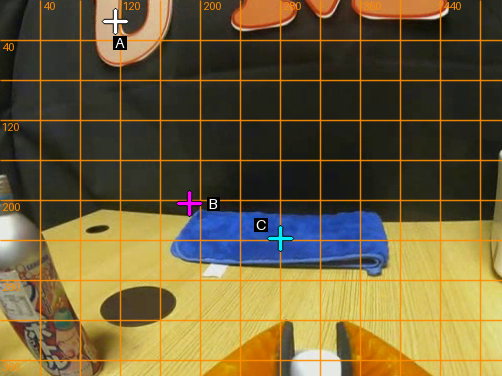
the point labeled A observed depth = 0.599 metres
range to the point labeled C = 0.484 metres
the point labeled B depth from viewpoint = 0.680 metres
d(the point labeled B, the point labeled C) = 0.268 metres
